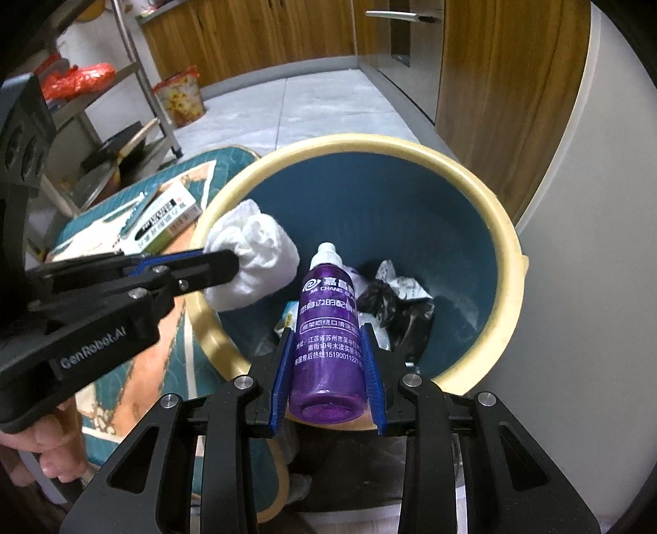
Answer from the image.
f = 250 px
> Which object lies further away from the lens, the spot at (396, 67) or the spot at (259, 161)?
the spot at (396, 67)
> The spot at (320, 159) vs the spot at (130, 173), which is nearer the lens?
the spot at (320, 159)
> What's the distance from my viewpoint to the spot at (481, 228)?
18.1 cm
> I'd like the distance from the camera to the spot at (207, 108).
109.2 cm
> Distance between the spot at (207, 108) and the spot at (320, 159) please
135.2 cm
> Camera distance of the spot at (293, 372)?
9.9 cm
